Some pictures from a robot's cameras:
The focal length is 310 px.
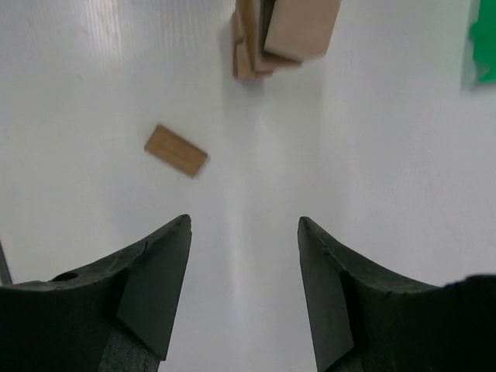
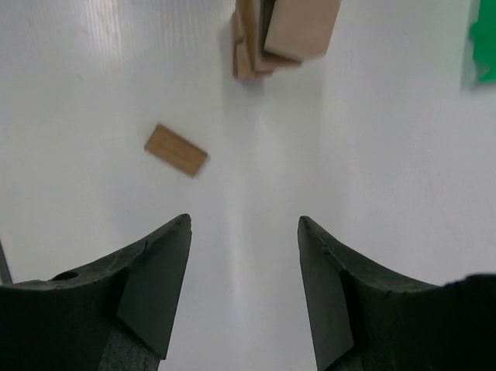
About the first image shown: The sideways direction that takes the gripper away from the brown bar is right.
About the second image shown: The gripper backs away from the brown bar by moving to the right.
